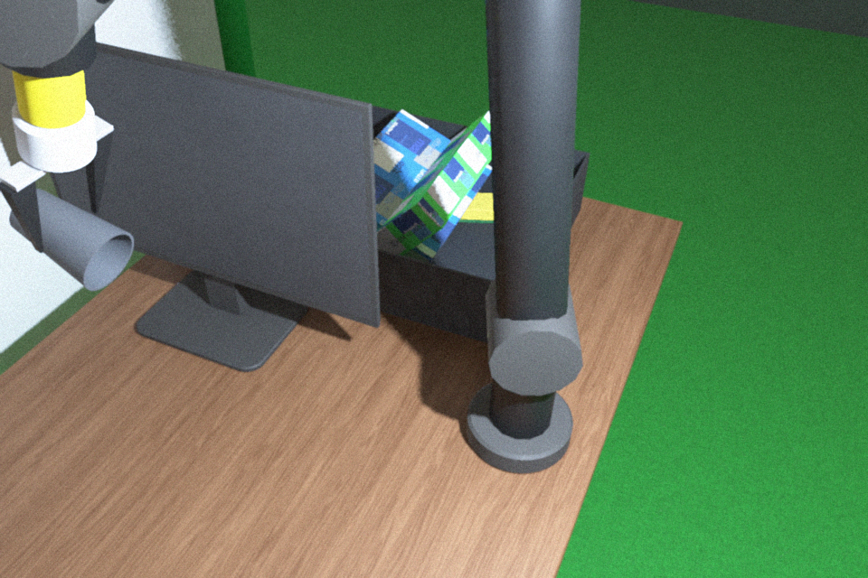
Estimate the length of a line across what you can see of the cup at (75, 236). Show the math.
Physical size ≈ 6.3 cm
Edges: (61, 267), (88, 212)
Size in pixels = √((88 − 61)² + (267 − 212)²) = 61 px
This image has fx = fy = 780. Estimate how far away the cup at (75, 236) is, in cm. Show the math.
Depth = focal length × physical size / size in pixels = 780 × 6.3 / 61 = 80.6 cm
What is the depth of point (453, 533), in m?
0.922
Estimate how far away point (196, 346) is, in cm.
113.7
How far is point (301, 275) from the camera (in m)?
1.054
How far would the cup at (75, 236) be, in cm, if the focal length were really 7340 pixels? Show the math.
Depth = focal length × physical size / size in pixels = 7340 × 6.3 / 61 = 758.1 cm
